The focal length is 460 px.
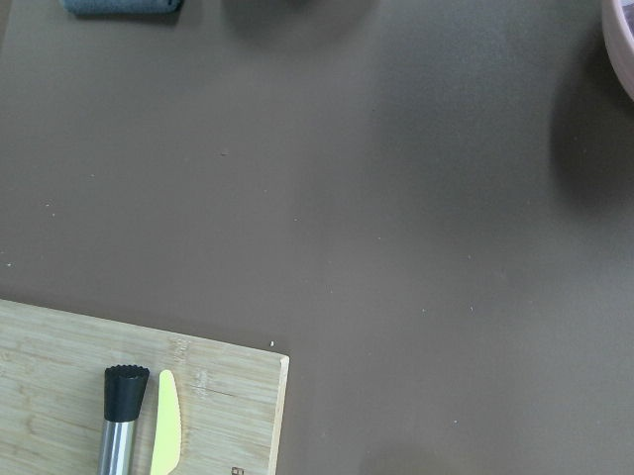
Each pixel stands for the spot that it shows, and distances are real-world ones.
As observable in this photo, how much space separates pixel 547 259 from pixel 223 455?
27.2 centimetres

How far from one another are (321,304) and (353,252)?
0.05m

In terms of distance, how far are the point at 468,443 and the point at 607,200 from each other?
0.19 m

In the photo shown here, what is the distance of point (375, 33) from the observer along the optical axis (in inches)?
13.97

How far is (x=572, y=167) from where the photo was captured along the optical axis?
310 mm

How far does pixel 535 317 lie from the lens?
1.014 feet

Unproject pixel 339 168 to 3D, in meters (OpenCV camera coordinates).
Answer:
(0.016, -0.052, 0.354)

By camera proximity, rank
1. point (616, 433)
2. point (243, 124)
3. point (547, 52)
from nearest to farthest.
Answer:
1. point (616, 433)
2. point (547, 52)
3. point (243, 124)

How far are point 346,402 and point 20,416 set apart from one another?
0.935ft

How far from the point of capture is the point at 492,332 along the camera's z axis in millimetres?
315

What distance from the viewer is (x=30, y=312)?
40.2cm

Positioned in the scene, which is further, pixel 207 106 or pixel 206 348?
pixel 207 106

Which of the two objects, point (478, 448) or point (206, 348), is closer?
point (478, 448)

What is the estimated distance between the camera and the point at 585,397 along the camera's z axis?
0.975 ft

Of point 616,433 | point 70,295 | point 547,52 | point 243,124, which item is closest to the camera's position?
point 616,433

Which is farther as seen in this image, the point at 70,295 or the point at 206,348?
the point at 70,295

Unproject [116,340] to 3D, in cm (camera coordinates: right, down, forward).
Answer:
(-16.5, 8.6, 37.6)

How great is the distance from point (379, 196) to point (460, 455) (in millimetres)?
190

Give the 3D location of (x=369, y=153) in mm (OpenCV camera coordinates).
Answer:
(39, -63, 349)

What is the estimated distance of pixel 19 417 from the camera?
0.39 meters

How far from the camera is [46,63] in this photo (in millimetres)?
441

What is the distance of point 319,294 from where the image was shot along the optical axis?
1.150ft

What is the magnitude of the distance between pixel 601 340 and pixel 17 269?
1.599 ft
